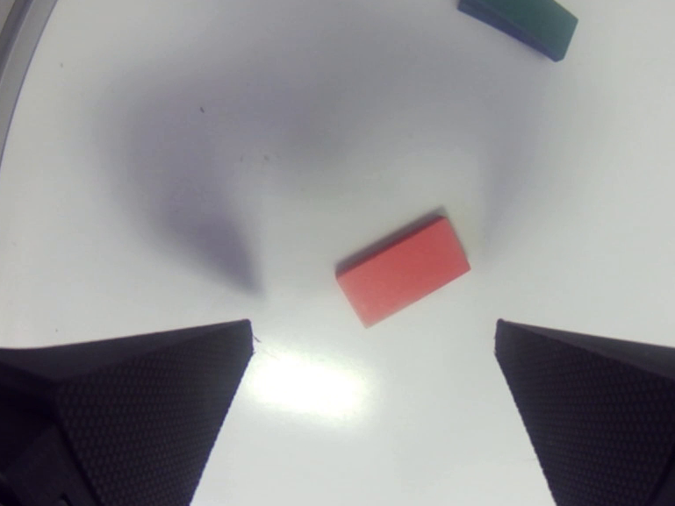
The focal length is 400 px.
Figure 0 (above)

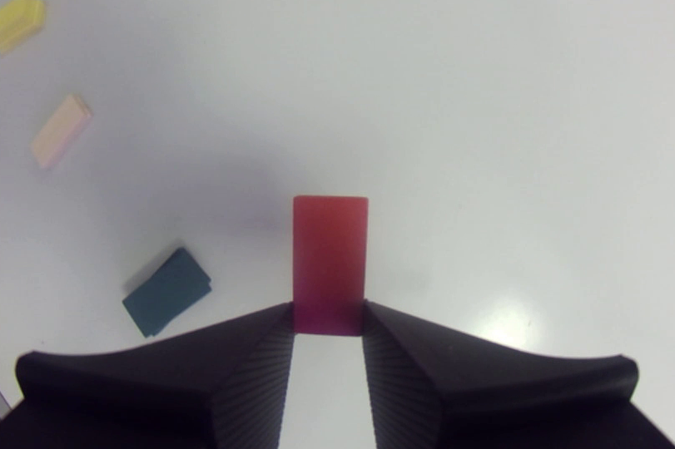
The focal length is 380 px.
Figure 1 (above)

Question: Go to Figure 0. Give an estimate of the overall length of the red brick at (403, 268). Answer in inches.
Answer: approximately 1.6 inches

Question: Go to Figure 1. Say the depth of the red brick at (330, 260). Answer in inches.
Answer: approximately 5.0 inches

